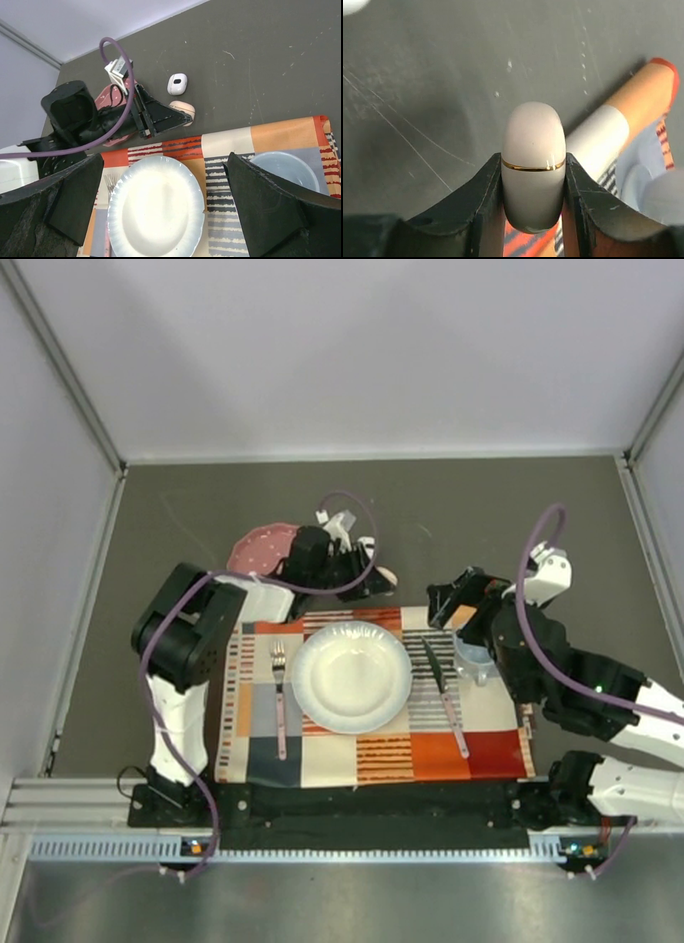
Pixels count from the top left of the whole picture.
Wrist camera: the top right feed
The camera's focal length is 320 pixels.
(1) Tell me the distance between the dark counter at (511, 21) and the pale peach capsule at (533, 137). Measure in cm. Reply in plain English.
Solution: Measured in 3D, the distance from the dark counter at (511, 21) to the pale peach capsule at (533, 137) is 10.2 cm.
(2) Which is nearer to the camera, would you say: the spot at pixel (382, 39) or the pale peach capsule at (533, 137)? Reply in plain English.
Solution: Of the spot at pixel (382, 39) and the pale peach capsule at (533, 137), the lower depth value goes to the pale peach capsule at (533, 137).
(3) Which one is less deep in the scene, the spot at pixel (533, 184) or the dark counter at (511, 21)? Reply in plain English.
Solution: Looking at the spot at pixel (533, 184) and the dark counter at (511, 21), the camera sits closer to the spot at pixel (533, 184).
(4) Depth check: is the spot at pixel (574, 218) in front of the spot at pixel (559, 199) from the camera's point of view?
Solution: Yes.
